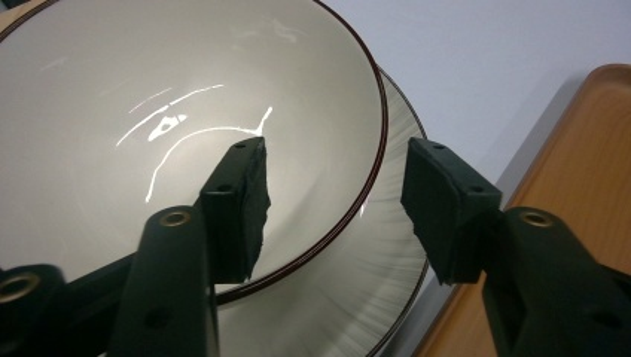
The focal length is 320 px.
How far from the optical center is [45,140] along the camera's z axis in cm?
13.6

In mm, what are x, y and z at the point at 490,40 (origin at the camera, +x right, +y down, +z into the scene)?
(123, -97, 225)

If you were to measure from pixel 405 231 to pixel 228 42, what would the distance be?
126 mm

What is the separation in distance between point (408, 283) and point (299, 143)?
0.269 feet

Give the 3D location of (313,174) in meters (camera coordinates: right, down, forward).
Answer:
(-0.001, -0.002, 0.152)

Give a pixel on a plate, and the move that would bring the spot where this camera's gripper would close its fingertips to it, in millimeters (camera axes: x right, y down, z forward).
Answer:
[387,246], offset (25, 32, 24)

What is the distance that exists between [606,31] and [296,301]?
299 mm

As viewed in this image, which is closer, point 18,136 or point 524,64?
point 18,136

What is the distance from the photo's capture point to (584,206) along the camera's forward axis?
6.58 inches

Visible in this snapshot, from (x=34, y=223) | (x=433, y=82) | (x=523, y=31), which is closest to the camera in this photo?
(x=34, y=223)

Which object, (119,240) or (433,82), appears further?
(433,82)

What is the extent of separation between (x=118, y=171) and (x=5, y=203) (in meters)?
0.04

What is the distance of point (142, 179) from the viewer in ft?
0.49

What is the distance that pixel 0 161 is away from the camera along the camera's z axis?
12.1 cm

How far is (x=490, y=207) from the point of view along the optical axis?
0.07 meters

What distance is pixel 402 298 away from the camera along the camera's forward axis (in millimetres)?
113

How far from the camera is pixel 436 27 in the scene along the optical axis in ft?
0.74

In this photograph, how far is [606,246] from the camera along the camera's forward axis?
0.16 metres
